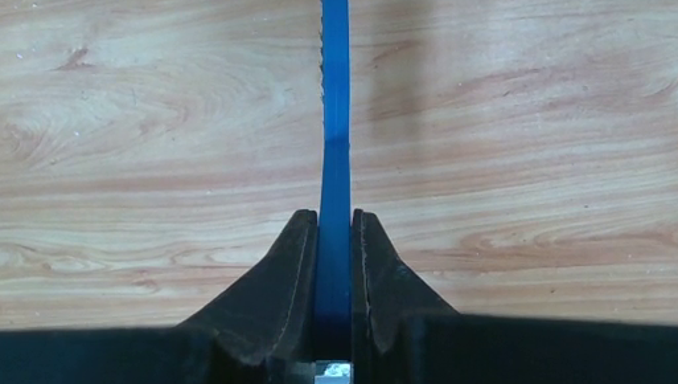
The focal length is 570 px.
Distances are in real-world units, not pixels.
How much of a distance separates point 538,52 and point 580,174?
0.067 m

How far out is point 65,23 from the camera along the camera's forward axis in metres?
0.307

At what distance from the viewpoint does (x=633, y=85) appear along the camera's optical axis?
26.9 cm

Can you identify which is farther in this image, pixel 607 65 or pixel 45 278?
pixel 45 278

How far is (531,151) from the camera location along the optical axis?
11.41 inches

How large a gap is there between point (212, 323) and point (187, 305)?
0.304 metres

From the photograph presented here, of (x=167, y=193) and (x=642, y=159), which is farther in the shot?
(x=167, y=193)

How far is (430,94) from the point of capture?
0.288 metres

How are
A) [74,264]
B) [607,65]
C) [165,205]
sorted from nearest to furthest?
[607,65] < [165,205] < [74,264]

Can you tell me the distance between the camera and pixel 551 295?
319 millimetres

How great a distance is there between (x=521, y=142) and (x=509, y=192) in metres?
0.028

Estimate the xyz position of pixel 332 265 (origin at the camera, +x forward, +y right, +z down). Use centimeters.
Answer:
(10.9, -0.1, 1.4)

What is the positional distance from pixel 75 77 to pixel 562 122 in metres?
0.266

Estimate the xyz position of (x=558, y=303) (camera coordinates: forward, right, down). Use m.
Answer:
(0.320, 0.122, 0.062)

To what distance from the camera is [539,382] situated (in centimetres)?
3.2

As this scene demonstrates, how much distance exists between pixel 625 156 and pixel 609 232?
42 mm

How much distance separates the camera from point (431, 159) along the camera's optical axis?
0.301 meters

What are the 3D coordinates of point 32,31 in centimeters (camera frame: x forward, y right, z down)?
(31.2, -17.4, -9.1)

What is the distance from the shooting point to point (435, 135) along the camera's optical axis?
295 millimetres

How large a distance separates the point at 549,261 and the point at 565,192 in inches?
1.61

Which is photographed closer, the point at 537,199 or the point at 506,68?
the point at 506,68

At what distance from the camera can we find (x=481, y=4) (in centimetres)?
26.6

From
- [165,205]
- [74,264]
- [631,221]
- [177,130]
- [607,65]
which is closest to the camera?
[607,65]
